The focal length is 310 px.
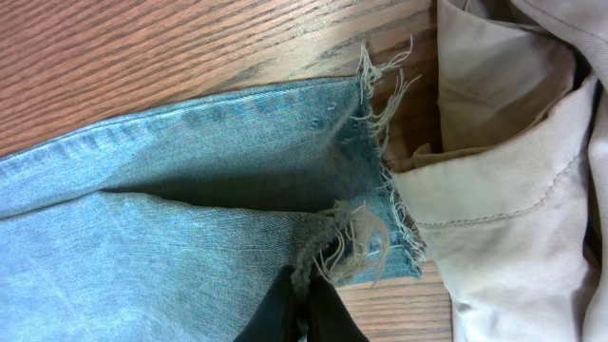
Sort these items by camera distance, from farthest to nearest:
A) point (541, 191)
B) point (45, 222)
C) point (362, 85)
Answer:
point (45, 222), point (362, 85), point (541, 191)

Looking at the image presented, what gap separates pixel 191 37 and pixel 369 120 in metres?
0.10

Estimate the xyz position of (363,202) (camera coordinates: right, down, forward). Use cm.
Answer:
(3.4, 1.8, 17.0)

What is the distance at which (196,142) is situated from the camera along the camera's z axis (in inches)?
6.92

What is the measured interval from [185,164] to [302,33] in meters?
0.10

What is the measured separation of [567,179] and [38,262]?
0.34 metres

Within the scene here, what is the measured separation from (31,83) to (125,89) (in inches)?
2.49

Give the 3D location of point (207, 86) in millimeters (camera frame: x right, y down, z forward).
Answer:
(-49, -44, 162)

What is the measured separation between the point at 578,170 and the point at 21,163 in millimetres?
303

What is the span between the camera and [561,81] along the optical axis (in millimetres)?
96

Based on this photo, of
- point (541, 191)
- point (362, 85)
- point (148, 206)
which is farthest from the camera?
point (148, 206)

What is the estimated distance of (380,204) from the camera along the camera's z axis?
0.551 ft

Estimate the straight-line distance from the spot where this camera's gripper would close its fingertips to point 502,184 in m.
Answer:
0.07

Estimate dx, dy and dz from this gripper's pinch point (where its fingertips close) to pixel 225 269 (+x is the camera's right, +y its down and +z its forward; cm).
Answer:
(-4.8, 2.9, 10.3)

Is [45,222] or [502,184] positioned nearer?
[502,184]

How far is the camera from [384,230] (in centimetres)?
17.3

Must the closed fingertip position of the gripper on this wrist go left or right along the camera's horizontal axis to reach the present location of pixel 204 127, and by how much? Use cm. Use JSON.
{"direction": "left", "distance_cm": 5.3}

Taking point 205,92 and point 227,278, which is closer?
point 205,92

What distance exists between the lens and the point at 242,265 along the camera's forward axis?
191mm

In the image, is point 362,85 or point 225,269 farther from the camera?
point 225,269

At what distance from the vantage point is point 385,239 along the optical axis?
6.87 inches

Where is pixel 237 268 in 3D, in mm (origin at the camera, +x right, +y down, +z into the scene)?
(-40, 62, 194)

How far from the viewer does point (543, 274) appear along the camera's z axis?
11.7 cm

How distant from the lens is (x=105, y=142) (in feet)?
0.61

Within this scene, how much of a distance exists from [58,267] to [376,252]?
251 millimetres

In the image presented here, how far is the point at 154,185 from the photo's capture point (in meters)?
0.19

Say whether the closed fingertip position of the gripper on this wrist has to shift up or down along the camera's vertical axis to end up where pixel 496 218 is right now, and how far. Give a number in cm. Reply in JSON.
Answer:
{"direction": "up", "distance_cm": 1.8}
